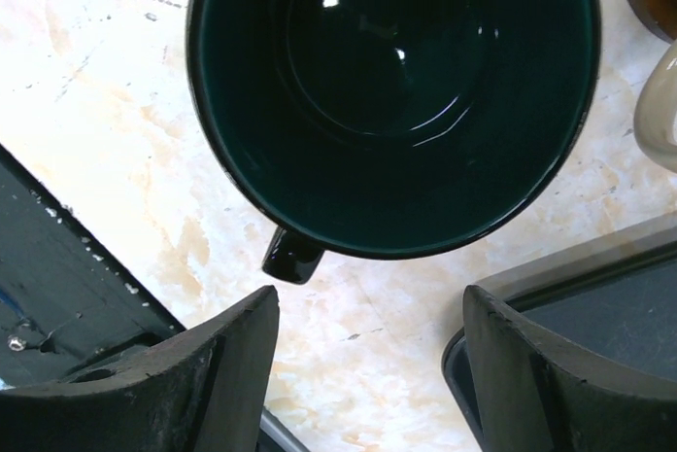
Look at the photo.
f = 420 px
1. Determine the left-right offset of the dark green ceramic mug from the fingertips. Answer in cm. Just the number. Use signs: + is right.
0.8
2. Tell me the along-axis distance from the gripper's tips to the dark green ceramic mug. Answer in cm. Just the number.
7.4
